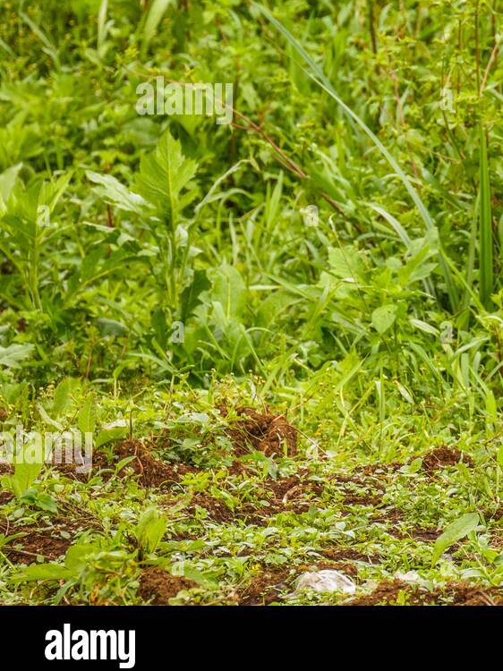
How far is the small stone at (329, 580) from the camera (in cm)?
724.6
